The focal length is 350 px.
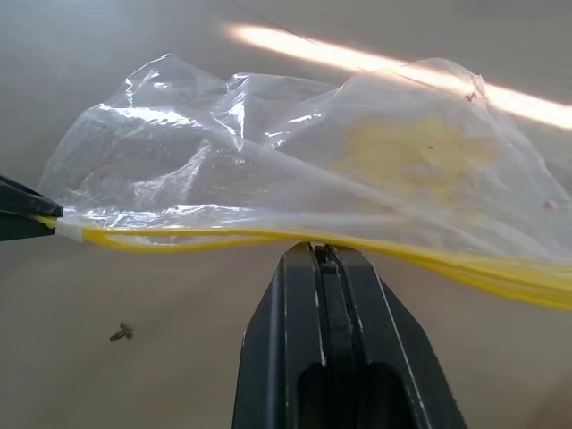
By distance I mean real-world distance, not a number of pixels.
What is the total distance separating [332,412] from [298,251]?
37mm

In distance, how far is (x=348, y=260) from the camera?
0.078 m

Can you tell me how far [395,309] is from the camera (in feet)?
0.222

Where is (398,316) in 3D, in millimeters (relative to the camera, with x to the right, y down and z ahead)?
(22, 19, 66)

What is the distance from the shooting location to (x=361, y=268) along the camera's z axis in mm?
76

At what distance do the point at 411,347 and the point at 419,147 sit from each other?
0.108m

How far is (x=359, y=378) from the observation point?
0.060 metres

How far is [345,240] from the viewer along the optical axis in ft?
0.296

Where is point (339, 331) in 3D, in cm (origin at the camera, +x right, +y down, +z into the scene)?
(1.1, 2.1, 6.4)

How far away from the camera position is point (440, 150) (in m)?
0.149

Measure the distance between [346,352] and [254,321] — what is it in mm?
18

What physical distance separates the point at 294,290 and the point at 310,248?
23 millimetres

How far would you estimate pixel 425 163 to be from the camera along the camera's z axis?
144mm

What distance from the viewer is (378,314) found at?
6.6 cm

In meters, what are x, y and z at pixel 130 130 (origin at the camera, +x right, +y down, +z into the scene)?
(-0.065, -0.036, 0.152)

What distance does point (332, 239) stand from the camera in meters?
0.089
